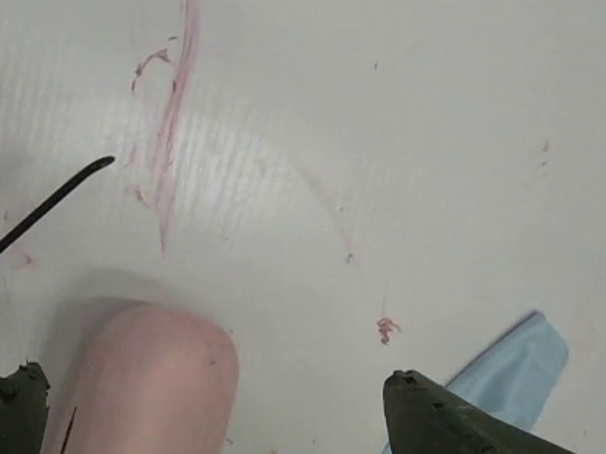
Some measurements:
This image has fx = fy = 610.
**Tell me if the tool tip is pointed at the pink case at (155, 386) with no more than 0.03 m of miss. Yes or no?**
no

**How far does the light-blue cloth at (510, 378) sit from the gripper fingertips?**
around 0.298 m

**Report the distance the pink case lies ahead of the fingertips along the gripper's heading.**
around 0.035 m

